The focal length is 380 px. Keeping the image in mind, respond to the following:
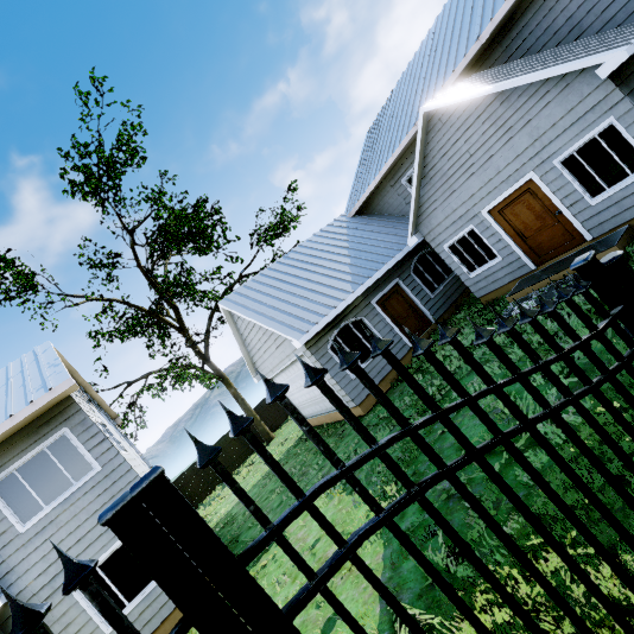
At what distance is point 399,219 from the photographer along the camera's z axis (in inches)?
669

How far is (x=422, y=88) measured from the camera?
1429cm

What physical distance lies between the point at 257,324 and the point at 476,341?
12.6 meters

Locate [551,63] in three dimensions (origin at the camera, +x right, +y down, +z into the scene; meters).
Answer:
(5.17, -5.59, 8.80)

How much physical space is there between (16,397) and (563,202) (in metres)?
14.7

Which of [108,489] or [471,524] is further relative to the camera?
[108,489]

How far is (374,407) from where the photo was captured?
1265cm

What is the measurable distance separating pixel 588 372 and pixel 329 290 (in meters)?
8.72

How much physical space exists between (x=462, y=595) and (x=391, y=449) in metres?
4.69

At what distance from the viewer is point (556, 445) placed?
18.0 ft

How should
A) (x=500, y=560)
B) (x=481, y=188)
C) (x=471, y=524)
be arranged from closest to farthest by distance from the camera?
(x=500, y=560) < (x=471, y=524) < (x=481, y=188)

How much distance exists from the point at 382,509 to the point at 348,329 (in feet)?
38.6

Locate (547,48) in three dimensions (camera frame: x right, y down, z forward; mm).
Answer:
(6129, -7140, 10603)

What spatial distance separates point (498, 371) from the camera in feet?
27.4

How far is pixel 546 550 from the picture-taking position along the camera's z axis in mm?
4226

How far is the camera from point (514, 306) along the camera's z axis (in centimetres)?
1049

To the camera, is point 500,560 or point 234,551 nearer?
point 500,560

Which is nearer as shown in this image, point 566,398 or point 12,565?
point 566,398

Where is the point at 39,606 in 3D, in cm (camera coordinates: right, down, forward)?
(-95, 99, 123)

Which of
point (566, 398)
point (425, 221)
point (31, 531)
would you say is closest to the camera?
point (566, 398)

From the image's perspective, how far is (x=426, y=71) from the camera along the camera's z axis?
48.3ft

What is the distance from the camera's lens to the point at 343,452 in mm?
11024

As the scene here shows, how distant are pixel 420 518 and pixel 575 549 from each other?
217cm
